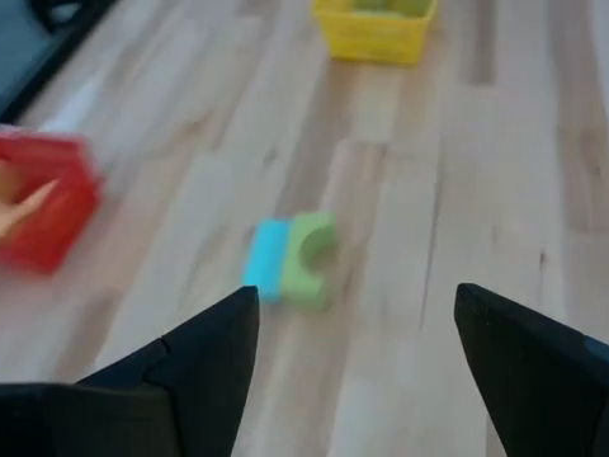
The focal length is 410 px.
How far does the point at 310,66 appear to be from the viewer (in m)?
0.432

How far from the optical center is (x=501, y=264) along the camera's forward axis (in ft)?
0.926

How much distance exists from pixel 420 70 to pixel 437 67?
16 mm

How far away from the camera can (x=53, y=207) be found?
32.1cm

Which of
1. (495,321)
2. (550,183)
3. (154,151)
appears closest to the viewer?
(495,321)

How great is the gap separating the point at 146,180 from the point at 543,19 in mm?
429

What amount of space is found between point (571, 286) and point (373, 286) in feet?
0.432

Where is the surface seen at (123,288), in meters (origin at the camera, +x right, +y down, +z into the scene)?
(-0.140, 0.047, 0.322)

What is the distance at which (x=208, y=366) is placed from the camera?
0.236 ft

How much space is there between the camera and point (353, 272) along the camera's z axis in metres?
0.298

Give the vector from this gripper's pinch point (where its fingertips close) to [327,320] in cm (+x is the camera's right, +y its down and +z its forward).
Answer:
(0.2, 4.3, 17.2)

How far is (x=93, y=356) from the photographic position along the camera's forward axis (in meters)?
0.296

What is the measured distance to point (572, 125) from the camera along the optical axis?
13.26 inches

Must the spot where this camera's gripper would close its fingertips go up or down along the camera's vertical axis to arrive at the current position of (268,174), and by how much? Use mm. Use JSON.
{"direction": "up", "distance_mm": 67}

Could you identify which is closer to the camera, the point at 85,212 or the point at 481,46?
the point at 85,212

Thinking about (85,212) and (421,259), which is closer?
(421,259)

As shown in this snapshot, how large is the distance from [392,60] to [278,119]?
129mm

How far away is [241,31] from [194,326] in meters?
0.479

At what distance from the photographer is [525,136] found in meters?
0.338

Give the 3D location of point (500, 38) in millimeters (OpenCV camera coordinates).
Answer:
(199, -192, 409)

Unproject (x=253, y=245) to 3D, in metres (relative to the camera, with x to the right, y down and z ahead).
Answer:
(-0.040, 0.014, 0.324)

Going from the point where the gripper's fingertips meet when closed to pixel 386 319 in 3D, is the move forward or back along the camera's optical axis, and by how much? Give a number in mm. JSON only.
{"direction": "forward", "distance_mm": 166}

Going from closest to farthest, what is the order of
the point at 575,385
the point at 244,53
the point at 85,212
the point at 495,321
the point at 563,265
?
the point at 575,385
the point at 495,321
the point at 563,265
the point at 85,212
the point at 244,53

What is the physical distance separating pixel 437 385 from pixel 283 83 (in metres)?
0.318

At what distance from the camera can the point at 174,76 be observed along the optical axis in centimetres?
45.8

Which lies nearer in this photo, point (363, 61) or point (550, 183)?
point (550, 183)

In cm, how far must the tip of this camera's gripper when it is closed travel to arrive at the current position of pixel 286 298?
18.2
